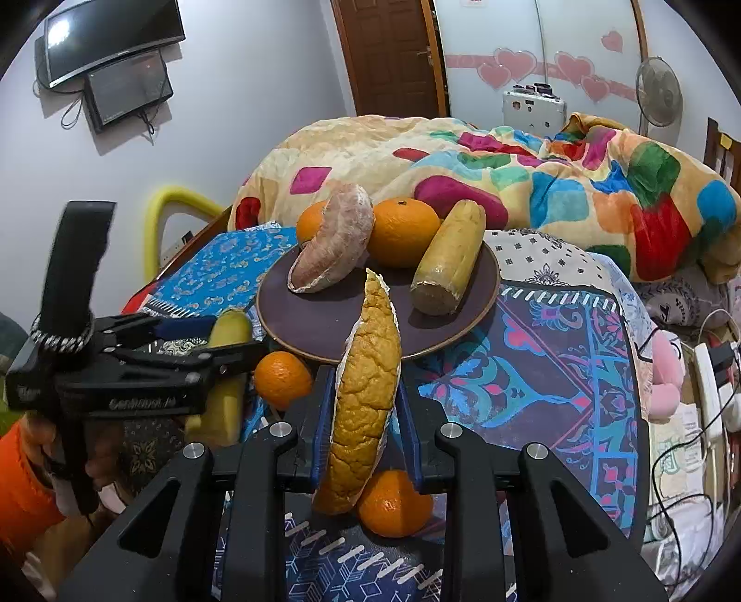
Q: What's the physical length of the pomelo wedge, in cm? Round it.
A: It's 9 cm long.
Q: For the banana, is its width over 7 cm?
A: No.
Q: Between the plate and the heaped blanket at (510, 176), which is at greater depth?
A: My answer is the heaped blanket.
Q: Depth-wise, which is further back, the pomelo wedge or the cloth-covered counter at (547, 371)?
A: The more distant is the pomelo wedge.
